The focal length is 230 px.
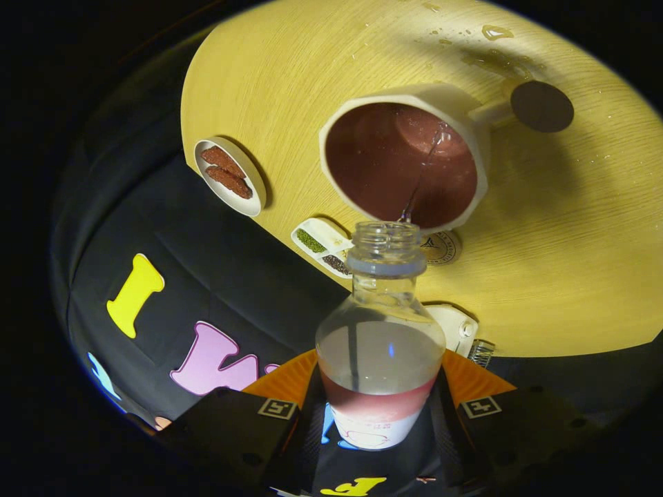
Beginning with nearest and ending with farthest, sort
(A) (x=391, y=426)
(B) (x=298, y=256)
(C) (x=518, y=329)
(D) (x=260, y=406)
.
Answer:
(D) (x=260, y=406), (A) (x=391, y=426), (C) (x=518, y=329), (B) (x=298, y=256)

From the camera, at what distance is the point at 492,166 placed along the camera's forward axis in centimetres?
14.3

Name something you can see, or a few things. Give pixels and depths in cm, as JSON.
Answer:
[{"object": "bottle", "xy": [379, 345], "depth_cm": 8.4}]

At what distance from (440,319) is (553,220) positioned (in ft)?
0.912

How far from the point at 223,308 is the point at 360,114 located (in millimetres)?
639

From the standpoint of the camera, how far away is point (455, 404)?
0.062 m

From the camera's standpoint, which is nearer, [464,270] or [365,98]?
[365,98]

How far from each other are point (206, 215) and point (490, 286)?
771mm

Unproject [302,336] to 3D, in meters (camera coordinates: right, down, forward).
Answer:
(-0.093, 0.286, 0.606)

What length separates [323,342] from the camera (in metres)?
0.099

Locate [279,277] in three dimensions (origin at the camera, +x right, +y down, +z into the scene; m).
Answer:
(-0.155, 0.095, 0.645)

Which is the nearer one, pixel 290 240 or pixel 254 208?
pixel 254 208

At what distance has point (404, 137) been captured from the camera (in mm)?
159

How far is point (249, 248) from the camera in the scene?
0.651 meters

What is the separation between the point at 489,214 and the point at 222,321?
0.670 m

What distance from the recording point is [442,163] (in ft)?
0.506

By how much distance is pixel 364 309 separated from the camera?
94 mm

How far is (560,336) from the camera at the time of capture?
0.843 feet
